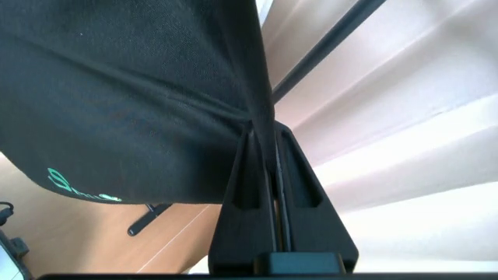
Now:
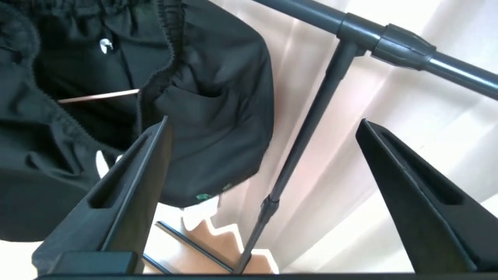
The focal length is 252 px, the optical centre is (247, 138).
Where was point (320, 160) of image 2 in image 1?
[315, 98]
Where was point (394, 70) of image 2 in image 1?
[462, 5]
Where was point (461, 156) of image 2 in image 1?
[468, 137]
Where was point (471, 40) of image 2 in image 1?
out of view
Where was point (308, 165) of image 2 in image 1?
[300, 99]
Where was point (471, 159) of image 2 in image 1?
[475, 143]
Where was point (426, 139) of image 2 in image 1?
[443, 107]
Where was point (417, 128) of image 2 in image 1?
[441, 91]
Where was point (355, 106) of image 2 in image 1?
[388, 43]
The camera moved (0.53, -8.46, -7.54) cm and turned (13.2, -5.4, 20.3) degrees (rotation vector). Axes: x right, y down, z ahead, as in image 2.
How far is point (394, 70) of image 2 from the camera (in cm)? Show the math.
Match in image 1: (462, 5)
Lens distortion: small
With the camera's turn undone = (462, 5) rotated by (-13.2, 5.4, -20.3) degrees = (427, 0)
Disparity in y = 0 - 70 = -70 px
Pixels from centre = 0 - 138 = -138 px
Depth = (focal length × move down - pixels from centre × move ahead) / disparity = (252 × (-8.46) - (-138) × (-7.54)) / (-70) = (-2131.92 - 1040.52) / (-70) = -3172.44 / (-70) = 45.3 cm
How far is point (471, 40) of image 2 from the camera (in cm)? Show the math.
Match in image 1: out of view, so can't triangulate
Estimated depth ≈ 36.3 cm
